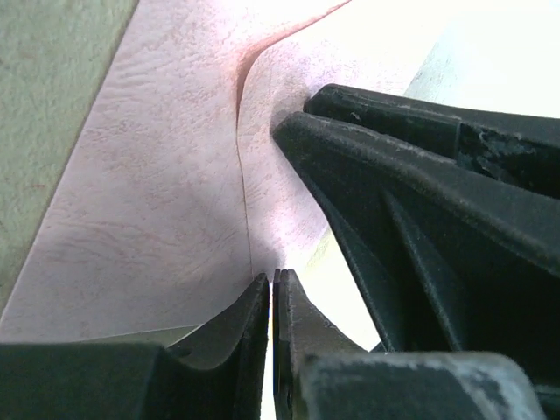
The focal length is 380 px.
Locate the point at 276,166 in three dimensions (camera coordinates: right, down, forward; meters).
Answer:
(-0.001, -0.014, 0.122)

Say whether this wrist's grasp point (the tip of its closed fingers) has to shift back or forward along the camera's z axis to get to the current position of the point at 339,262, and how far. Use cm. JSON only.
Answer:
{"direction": "forward", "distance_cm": 4.1}

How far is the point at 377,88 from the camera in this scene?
0.140 metres

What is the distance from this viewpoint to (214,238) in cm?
11.7

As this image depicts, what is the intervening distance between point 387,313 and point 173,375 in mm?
76

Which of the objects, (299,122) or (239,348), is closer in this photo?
(239,348)

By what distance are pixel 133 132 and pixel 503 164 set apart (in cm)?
8.6

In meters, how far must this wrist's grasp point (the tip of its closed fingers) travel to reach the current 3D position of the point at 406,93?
0.094

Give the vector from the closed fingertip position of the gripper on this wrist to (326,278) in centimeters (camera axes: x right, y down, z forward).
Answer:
(2.5, 0.9, 4.1)

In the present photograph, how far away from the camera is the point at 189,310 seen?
125 millimetres

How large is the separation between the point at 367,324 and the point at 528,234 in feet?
0.747

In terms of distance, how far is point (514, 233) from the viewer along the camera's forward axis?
0.217 ft

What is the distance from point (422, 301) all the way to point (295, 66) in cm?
7.3

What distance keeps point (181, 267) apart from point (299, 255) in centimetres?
5.8

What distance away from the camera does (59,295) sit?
0.090 metres

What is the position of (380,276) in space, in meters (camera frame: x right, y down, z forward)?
(0.028, 0.018, 0.103)

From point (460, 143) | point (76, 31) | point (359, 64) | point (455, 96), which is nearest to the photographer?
point (76, 31)

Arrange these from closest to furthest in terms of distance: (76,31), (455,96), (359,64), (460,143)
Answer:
(76,31)
(460,143)
(359,64)
(455,96)

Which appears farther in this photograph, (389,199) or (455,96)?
(455,96)

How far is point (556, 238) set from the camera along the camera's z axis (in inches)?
2.47

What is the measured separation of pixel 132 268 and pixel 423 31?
0.439 feet

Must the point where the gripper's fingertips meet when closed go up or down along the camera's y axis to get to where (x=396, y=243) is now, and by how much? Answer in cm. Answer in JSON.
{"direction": "up", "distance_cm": 1.7}

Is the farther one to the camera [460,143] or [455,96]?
[455,96]

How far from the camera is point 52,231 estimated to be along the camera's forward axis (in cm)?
8.2

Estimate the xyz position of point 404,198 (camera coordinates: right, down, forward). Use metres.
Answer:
(0.028, -0.003, 0.084)

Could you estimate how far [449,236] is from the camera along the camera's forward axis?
3.13 inches

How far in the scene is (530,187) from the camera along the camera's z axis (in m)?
0.085
